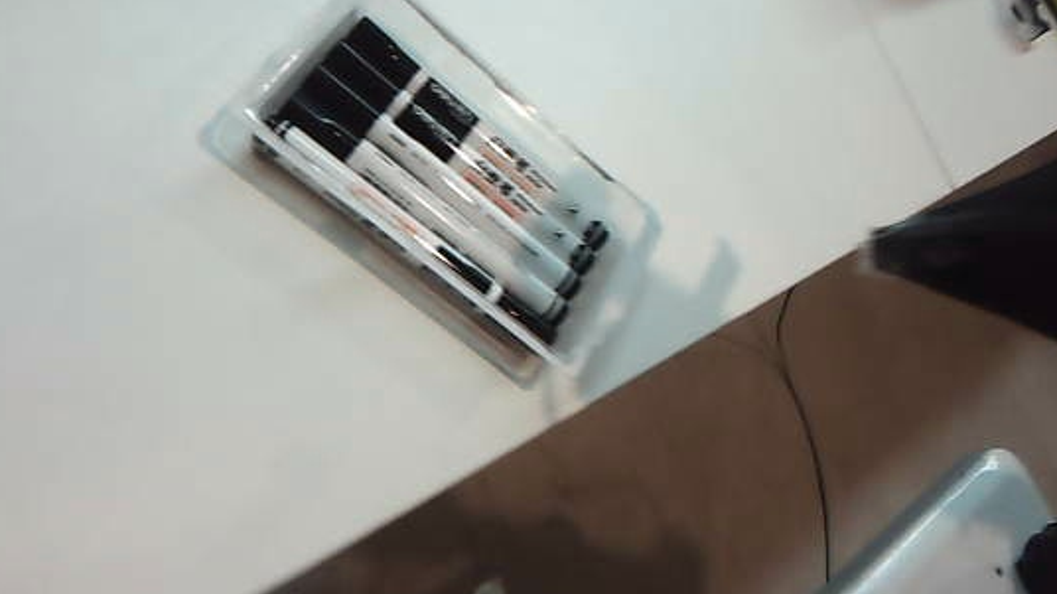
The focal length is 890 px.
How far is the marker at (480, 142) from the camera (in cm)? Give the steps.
Actual size ~ 14.0 cm
Opposite edges: (352, 30), (599, 245)
Apparent size = sqrt((599 - 352)**2 + (245 - 30)**2) = 327 px
Distance from the camera = focal length * actual size / apparent size = 890 * 14.0 / 327 = 38.1 cm
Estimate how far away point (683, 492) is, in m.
1.367
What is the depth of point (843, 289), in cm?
173.5
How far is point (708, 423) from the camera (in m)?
1.438
